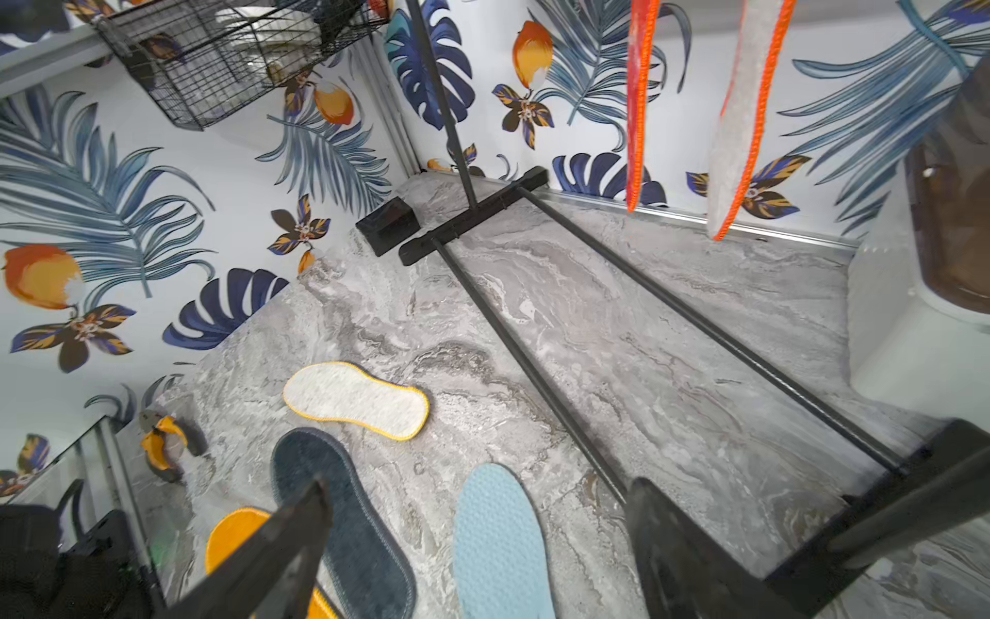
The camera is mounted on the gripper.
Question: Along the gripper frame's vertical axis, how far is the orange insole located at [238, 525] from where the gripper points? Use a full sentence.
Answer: The vertical component of the orange insole located at [238, 525]'s offset from the gripper axis, in the wrist image, is 11.4 in down.

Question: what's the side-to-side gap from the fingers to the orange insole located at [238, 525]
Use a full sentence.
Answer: Measured sideways from the fingers, the position of the orange insole located at [238, 525] is 10.6 in to the left.

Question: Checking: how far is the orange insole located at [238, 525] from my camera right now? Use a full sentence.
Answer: From the lens, the orange insole located at [238, 525] is about 15.2 in away.

